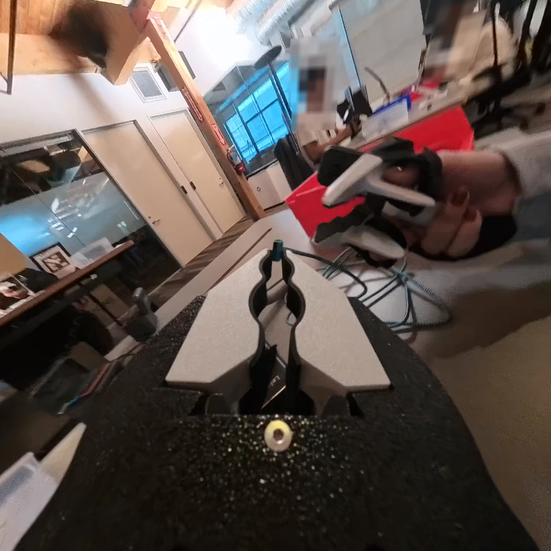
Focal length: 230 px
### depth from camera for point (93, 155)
337 centimeters.

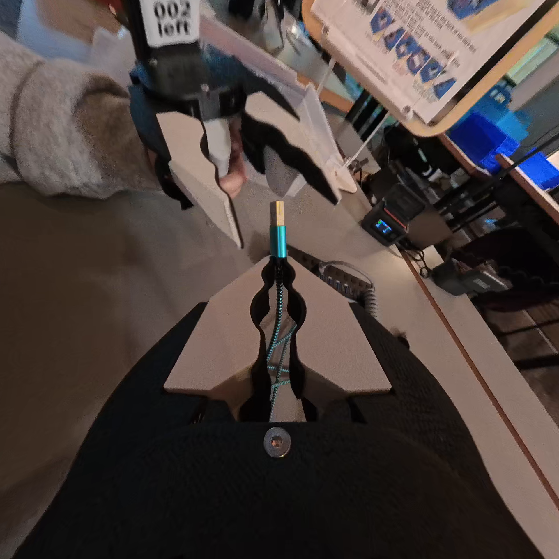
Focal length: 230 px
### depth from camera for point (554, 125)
256 centimeters.

